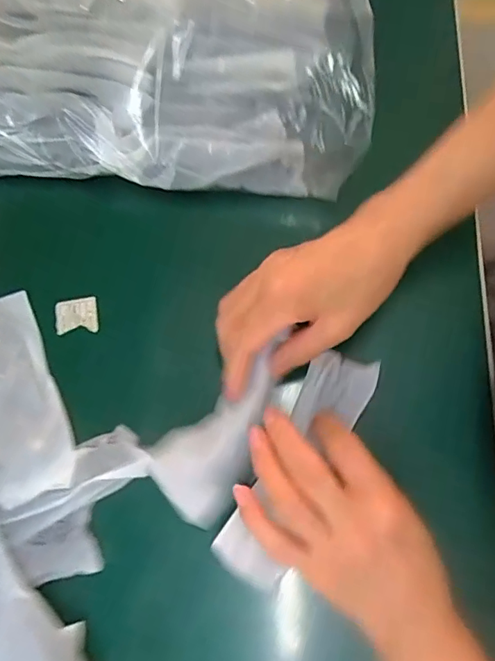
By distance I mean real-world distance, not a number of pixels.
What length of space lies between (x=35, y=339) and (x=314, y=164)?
0.777 ft

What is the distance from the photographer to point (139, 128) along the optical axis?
0.343 metres

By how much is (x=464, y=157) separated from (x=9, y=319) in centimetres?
32.1

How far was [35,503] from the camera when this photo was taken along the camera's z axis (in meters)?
0.314

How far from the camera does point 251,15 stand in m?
0.378

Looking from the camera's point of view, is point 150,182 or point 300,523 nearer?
point 300,523

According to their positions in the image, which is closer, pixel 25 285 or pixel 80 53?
pixel 80 53

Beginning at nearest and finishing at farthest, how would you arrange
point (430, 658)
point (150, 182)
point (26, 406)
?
point (430, 658)
point (26, 406)
point (150, 182)

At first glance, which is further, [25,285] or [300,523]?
[25,285]

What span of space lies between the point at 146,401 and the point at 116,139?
1.184 feet

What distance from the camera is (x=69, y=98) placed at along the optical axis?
0.333 m

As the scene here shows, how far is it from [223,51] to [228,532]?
13.45 inches

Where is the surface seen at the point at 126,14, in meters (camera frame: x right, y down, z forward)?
(-0.088, -0.231, 0.359)

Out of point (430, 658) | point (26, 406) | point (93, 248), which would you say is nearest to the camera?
point (430, 658)

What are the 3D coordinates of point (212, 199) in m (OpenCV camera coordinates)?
(-0.028, -0.103, 0.393)

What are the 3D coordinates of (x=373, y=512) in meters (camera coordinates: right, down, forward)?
(0.069, 0.099, 0.281)

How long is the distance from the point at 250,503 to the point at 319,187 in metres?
0.232

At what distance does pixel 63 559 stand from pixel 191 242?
361 millimetres

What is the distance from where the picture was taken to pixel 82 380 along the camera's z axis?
611mm

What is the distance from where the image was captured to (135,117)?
0.342 metres

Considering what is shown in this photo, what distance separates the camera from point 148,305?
2.006 feet

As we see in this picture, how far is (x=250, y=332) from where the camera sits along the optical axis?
0.302 meters

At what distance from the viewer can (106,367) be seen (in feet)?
2.030
